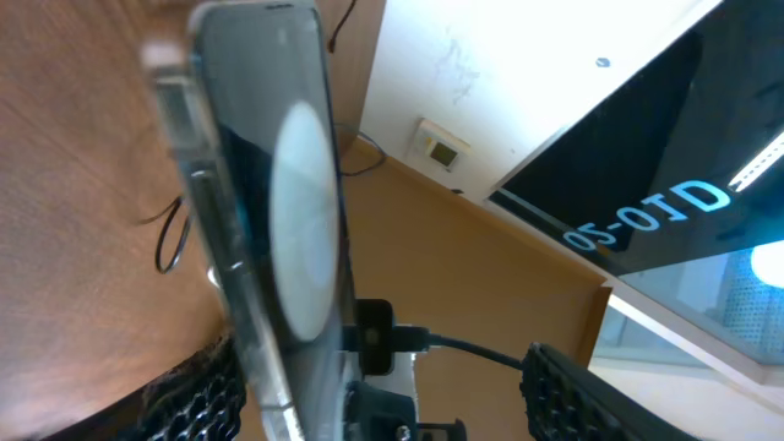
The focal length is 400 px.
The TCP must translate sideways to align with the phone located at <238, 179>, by 20 millimeters to the left.
